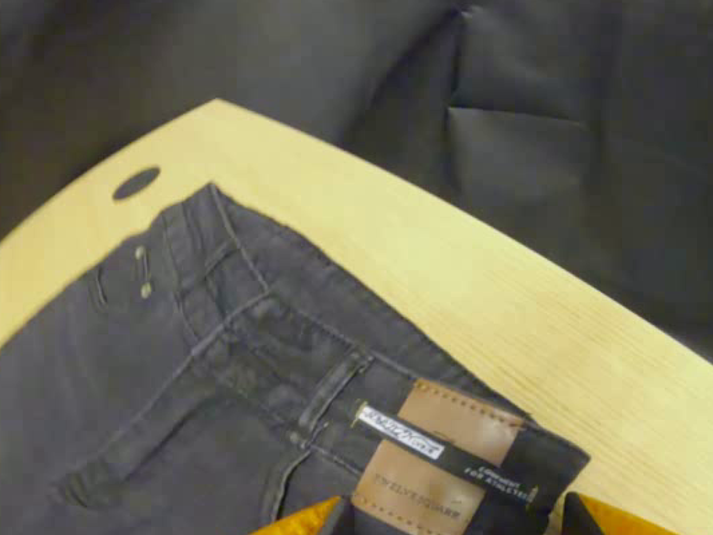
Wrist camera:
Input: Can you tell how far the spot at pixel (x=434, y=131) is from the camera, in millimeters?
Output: 734mm
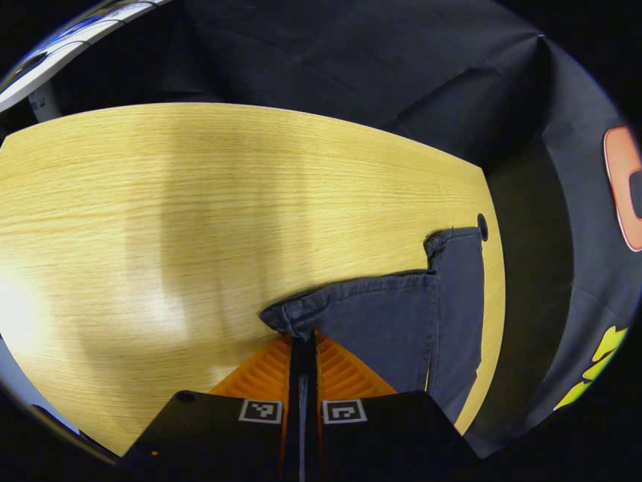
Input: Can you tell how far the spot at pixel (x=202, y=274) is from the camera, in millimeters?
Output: 125mm
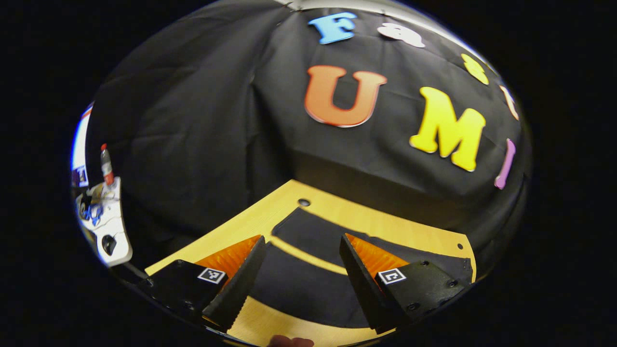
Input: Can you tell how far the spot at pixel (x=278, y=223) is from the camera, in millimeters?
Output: 471mm
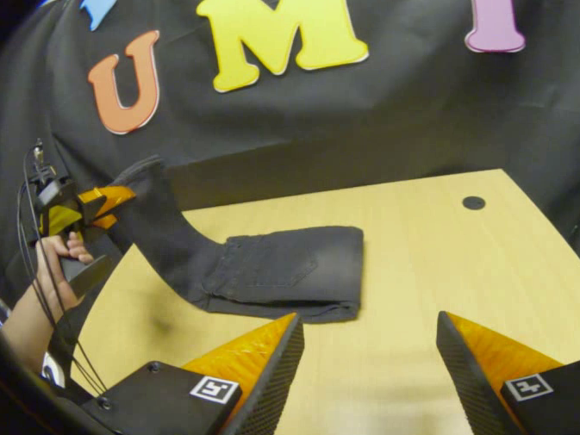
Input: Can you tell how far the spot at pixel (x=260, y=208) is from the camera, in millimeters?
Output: 831mm
